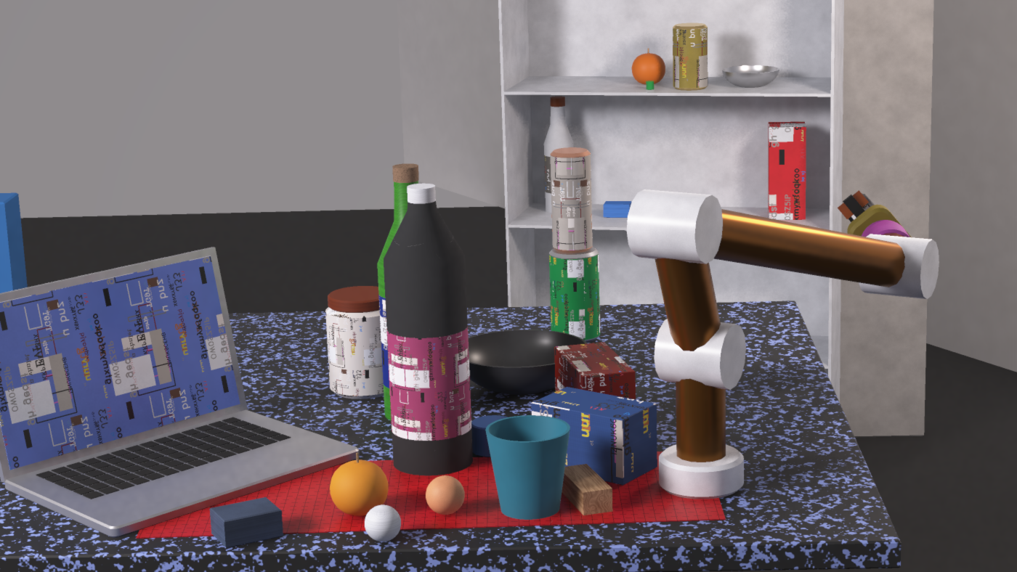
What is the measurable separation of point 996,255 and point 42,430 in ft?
9.678

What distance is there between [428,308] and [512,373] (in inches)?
11.55

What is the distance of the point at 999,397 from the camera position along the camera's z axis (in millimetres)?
4377

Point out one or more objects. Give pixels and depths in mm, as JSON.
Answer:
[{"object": "can", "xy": [575, 293], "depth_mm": 2566}, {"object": "box", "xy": [605, 432], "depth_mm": 2050}]

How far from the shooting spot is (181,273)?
2263 millimetres

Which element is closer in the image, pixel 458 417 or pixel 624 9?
pixel 458 417

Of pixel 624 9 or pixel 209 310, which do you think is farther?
pixel 624 9

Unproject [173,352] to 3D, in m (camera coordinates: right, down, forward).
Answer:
(-0.388, 0.077, 2.250)

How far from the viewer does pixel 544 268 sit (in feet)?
13.276

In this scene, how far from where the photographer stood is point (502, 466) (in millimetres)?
1952

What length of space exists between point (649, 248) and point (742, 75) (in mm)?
1824

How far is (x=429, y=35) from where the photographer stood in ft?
22.327

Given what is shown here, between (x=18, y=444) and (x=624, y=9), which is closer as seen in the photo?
(x=18, y=444)

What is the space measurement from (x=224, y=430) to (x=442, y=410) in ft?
0.987

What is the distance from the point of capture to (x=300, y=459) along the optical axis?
213.1cm

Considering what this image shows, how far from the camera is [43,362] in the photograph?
7.010 feet

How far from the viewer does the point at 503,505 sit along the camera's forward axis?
1974 mm

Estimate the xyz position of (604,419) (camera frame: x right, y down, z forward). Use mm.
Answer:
(101, 142, 2047)
